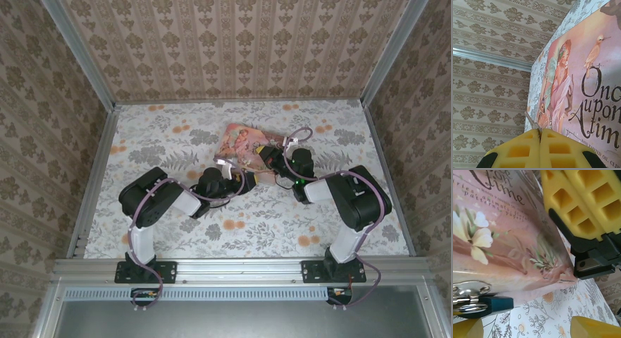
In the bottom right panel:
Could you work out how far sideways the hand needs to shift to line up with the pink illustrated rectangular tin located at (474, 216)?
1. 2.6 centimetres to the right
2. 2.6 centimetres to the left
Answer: 2
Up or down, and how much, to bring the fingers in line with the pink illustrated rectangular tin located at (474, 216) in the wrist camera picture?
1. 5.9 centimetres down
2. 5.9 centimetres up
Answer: 2
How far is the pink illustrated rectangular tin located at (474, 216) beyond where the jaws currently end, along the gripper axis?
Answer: 1.2 centimetres.
